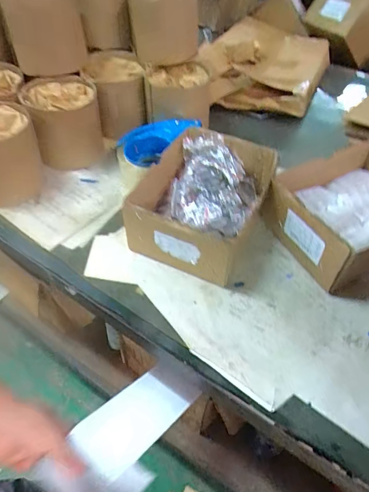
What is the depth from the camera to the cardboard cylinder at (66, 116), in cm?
63.6
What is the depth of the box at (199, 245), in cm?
52.5
